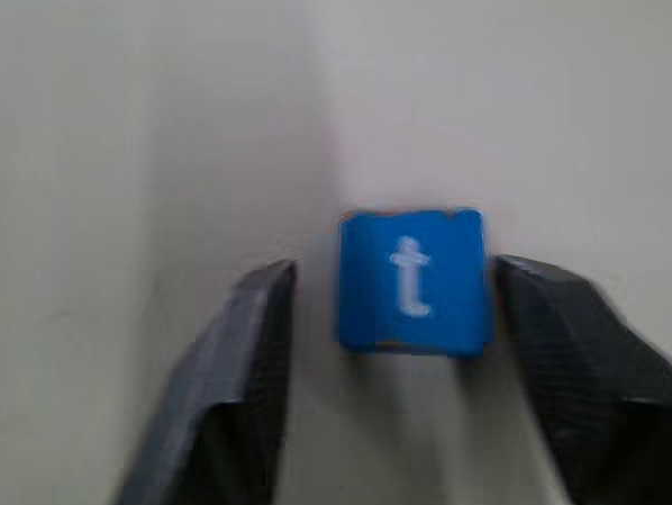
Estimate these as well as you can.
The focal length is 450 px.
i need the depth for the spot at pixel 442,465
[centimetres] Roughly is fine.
It's roughly 9 centimetres from the lens.
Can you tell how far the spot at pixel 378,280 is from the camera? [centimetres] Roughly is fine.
9 centimetres, roughly.
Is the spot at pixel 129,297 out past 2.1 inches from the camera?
Yes
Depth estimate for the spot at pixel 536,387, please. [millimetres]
Close to 79 millimetres.
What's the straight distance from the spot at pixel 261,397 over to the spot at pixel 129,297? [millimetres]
Around 57 millimetres, point to point.
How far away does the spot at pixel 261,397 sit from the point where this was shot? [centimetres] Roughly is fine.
Close to 7 centimetres.
